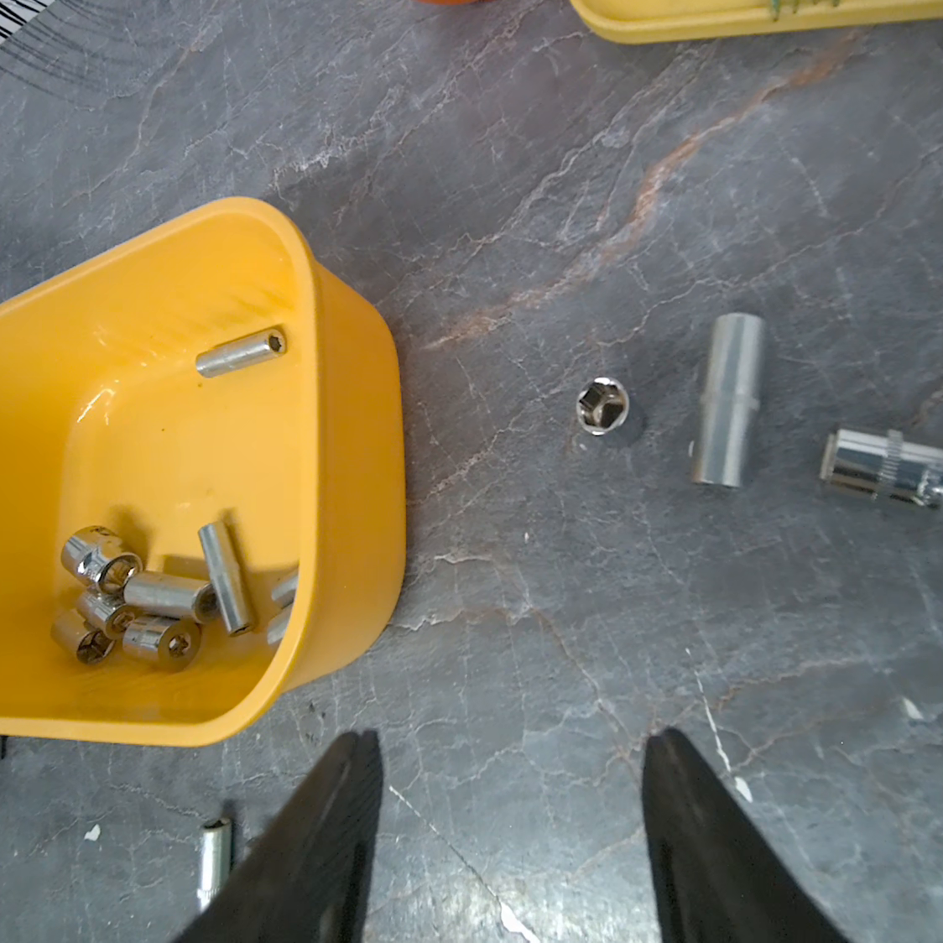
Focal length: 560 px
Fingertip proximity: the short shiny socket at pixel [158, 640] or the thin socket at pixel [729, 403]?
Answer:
thin socket
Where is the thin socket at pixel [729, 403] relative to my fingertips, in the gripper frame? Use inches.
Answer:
2.5 right, 0.9 up, 3.5 forward
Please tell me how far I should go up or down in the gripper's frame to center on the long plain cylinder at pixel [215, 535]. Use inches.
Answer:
2.3 down
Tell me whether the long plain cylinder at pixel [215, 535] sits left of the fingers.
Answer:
Yes
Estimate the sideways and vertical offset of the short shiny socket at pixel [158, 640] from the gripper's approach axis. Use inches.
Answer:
5.9 left, 3.6 down
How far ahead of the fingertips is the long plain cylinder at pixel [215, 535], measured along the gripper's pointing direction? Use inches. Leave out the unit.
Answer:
5.5
